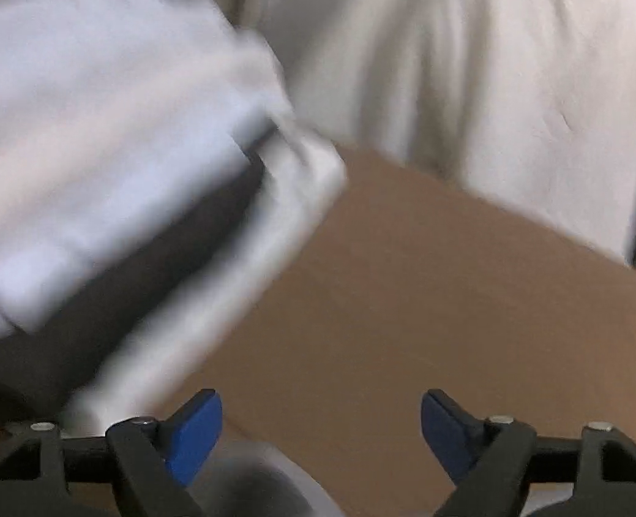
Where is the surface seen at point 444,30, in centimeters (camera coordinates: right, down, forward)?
(26.3, -48.5, 84.2)

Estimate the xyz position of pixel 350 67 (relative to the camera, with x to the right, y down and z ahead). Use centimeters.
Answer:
(7.3, -43.9, 96.6)

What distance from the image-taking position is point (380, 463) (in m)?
0.292

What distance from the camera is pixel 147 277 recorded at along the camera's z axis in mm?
277

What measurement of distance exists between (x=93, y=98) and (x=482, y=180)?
31.12 inches

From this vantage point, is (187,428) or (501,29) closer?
(187,428)

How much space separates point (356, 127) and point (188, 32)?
73.8cm

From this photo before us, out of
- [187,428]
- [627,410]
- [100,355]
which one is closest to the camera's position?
[187,428]

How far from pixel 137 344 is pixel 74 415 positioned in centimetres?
7.4

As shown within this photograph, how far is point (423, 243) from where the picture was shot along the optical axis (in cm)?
57.5

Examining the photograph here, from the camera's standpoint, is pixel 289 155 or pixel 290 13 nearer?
pixel 289 155

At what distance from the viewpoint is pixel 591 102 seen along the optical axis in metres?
0.823

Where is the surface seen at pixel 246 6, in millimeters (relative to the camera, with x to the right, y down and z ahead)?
(-200, -726, 1137)

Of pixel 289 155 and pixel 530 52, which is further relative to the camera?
pixel 530 52

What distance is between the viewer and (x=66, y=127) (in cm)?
21.7

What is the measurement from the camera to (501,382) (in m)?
0.383

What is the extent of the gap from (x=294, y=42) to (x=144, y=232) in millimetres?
1157

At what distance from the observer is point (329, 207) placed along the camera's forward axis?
1.929 feet

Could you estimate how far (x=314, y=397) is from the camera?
1.076ft

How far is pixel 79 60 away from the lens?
0.789 feet

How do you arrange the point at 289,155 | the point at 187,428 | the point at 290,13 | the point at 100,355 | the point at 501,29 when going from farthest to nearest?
the point at 290,13 → the point at 501,29 → the point at 289,155 → the point at 100,355 → the point at 187,428

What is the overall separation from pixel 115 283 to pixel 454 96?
2.667 ft

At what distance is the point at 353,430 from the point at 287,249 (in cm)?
22.7
